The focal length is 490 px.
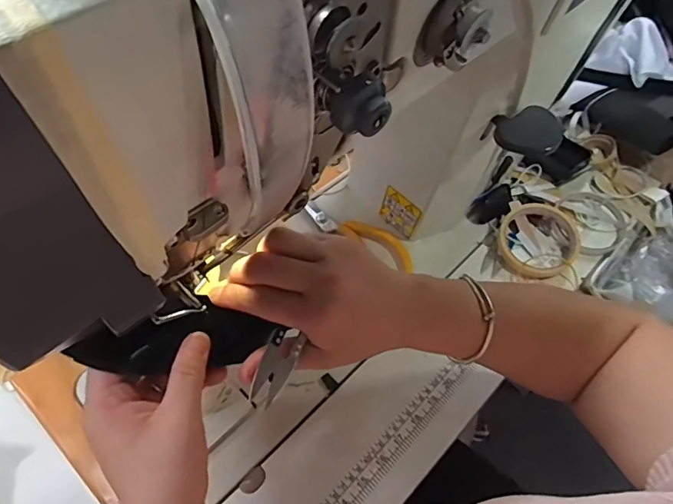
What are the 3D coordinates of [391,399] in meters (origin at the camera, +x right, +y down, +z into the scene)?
(0.053, 0.144, 0.477)

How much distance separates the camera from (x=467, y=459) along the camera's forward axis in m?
0.62

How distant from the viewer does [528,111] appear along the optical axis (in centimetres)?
41.1

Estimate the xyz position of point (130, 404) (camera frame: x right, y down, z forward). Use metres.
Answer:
(-0.120, 0.089, 0.283)

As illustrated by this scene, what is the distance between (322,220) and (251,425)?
0.781 ft

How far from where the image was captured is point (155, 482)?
26.5cm

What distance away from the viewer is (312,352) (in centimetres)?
31.8

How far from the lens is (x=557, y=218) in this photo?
0.57m

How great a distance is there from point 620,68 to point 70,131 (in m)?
0.69

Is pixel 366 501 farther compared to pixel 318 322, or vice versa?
pixel 366 501

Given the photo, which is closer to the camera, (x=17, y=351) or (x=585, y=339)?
(x=17, y=351)

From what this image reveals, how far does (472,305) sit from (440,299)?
24mm

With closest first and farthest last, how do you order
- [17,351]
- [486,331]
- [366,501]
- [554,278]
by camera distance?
[17,351], [486,331], [366,501], [554,278]

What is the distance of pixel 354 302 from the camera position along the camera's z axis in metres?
0.30

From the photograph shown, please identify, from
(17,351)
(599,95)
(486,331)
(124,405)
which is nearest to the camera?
(17,351)

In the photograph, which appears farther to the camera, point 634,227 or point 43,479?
point 634,227

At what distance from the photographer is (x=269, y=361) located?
30.5 centimetres

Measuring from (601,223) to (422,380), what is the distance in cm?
30.7

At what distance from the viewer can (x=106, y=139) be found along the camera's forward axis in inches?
5.24

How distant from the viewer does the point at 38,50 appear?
0.11m

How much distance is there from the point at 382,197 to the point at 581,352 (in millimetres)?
283

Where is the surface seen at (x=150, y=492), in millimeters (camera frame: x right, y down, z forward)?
(-100, 130, 263)

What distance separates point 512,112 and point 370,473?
338 millimetres
